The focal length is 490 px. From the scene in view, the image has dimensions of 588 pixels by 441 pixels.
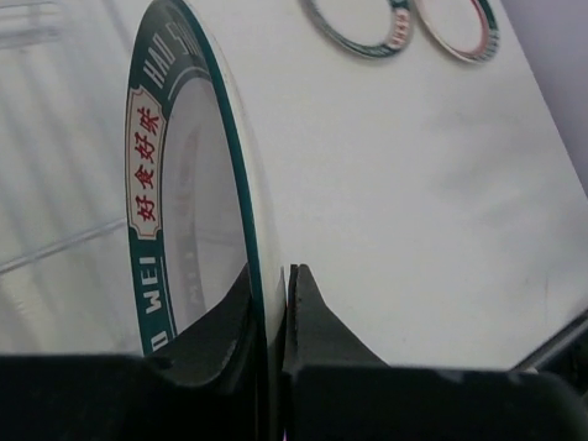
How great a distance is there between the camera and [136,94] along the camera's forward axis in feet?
0.685

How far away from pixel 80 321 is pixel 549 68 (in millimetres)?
924

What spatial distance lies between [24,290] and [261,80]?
340 millimetres

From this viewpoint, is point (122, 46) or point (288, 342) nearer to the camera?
point (288, 342)

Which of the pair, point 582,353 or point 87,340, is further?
point 582,353

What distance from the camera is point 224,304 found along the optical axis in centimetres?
10.7

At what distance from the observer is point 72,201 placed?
1.421 ft

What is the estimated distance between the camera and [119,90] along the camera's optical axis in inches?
19.01

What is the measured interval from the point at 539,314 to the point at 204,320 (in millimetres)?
748

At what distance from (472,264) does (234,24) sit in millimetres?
451

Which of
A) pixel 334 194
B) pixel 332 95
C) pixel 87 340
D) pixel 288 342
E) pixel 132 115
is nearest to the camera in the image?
pixel 288 342

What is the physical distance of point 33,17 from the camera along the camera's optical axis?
0.458 meters

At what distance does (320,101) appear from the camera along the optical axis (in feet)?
2.016

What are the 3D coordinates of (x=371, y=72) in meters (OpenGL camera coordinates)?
(0.109, 0.209, -0.677)

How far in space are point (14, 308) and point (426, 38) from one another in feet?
2.225

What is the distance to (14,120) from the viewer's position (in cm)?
42.6

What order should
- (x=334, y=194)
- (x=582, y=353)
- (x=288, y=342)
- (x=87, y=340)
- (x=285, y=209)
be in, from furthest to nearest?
(x=582, y=353) > (x=334, y=194) > (x=285, y=209) > (x=87, y=340) > (x=288, y=342)

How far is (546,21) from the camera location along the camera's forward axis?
897 millimetres

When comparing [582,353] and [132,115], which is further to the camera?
[582,353]

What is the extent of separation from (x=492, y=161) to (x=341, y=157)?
0.985ft

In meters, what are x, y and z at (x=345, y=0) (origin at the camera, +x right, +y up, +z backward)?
(0.073, 0.314, -0.684)

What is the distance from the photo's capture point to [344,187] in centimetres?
59.6

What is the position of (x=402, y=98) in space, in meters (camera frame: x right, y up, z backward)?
(0.156, 0.177, -0.694)
